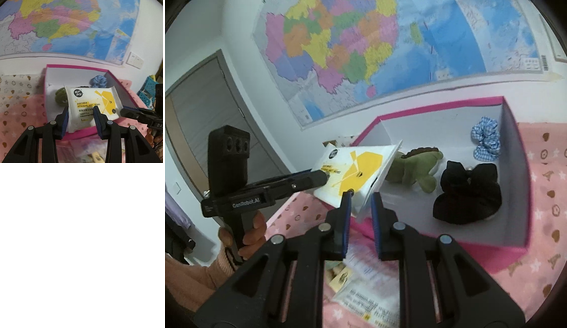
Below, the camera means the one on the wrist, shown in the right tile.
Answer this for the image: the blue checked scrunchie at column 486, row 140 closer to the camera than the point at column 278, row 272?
No.
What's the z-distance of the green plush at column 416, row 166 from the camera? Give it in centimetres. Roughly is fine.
25 cm.
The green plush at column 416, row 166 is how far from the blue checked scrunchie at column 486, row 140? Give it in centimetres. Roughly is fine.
13 cm.
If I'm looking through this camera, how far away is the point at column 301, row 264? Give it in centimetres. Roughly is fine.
5 cm.
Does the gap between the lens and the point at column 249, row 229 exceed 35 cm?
No.
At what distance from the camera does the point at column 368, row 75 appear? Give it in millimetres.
333 mm.
